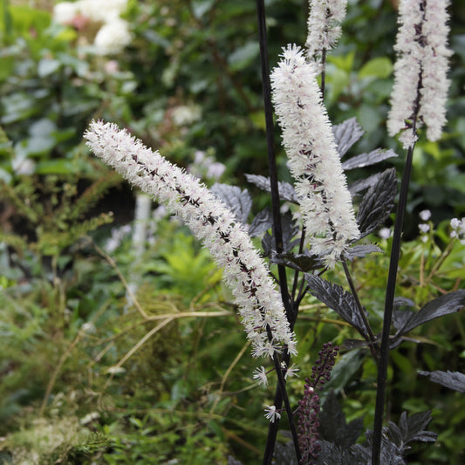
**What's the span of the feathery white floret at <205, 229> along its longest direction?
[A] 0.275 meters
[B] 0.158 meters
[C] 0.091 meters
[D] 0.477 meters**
[B]

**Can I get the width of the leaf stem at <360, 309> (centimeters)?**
0.3 centimeters

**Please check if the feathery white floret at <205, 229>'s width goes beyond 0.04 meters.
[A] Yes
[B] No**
[B]

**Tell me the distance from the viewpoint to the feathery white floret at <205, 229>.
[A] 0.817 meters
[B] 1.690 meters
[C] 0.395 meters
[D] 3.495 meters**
[C]

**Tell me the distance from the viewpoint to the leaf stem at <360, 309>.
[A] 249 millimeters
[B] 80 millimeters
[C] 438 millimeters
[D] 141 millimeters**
[C]

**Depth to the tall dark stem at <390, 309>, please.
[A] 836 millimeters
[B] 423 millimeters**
[B]

